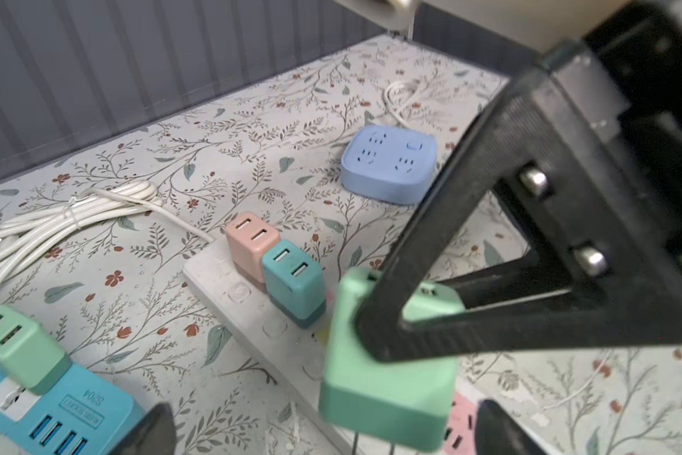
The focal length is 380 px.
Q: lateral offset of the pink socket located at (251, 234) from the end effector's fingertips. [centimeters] left 5.0 cm
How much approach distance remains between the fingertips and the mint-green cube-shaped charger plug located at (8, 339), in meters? 0.108 m
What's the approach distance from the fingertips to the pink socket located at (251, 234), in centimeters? 17.6 cm
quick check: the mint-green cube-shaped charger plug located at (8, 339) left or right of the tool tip left
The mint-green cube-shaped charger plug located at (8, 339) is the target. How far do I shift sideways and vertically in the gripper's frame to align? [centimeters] left 18.6 cm, down 7.8 cm
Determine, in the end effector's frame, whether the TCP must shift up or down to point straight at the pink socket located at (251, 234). down
